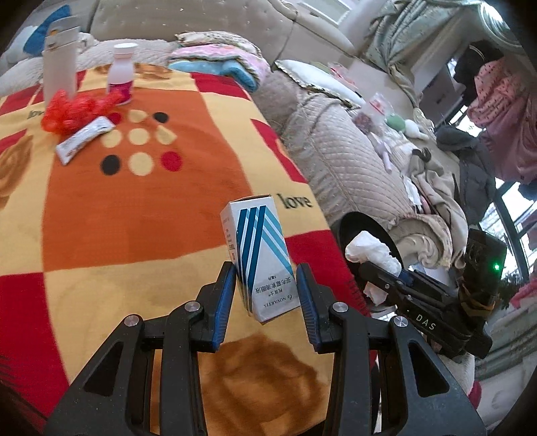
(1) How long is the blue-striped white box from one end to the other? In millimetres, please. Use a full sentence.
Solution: The physical length of the blue-striped white box comes to roughly 68 mm.
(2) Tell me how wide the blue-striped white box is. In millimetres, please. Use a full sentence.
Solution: Edge to edge, the blue-striped white box spans 30 mm.
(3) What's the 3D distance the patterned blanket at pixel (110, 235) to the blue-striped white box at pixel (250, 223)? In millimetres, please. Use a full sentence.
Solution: In the real scene, the patterned blanket at pixel (110, 235) and the blue-striped white box at pixel (250, 223) are separated by 143 mm, point to point.
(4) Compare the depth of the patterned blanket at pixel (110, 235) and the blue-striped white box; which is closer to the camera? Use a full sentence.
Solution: Comparing the patterned blanket at pixel (110, 235) and the blue-striped white box, the smaller distance from the camera belongs to the blue-striped white box.
